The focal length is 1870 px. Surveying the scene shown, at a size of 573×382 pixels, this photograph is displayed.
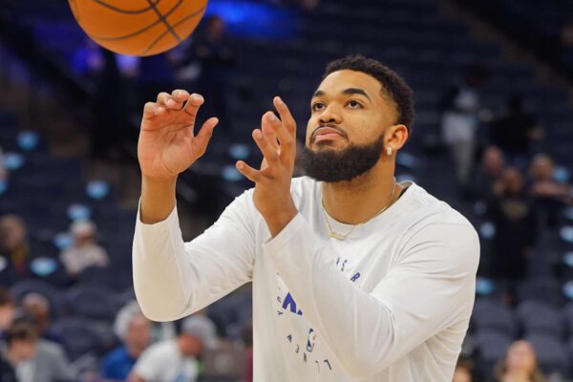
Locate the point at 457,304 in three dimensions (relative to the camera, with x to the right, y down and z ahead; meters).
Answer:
(0.49, 0.33, 5.37)

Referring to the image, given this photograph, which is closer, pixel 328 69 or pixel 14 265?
pixel 328 69

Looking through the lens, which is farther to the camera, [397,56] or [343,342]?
[397,56]

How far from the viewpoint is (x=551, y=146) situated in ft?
86.6

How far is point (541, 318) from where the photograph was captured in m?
18.4

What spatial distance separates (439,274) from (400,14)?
2601 cm

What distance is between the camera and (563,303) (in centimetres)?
2070

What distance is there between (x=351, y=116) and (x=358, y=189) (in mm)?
337

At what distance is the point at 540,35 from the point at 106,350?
17.3m

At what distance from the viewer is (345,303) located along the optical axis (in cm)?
470

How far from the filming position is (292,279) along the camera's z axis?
472 cm

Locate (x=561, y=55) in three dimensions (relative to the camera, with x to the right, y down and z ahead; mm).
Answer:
(4510, -2220, 30647)

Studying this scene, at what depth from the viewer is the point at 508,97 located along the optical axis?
28364mm

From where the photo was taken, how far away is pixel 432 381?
5488 millimetres

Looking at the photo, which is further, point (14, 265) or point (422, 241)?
point (14, 265)

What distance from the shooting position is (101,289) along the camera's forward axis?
17634 mm

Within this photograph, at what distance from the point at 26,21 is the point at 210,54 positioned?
417 cm

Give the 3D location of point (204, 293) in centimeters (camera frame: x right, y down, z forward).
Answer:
(-25, 31, 563)

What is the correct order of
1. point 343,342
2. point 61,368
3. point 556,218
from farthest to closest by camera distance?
point 556,218 → point 61,368 → point 343,342

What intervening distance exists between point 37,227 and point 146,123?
1570 centimetres

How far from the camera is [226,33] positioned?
27.5 metres

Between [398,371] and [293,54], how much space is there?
2279 centimetres

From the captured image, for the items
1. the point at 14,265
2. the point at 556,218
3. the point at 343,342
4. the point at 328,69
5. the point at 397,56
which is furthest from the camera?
the point at 397,56
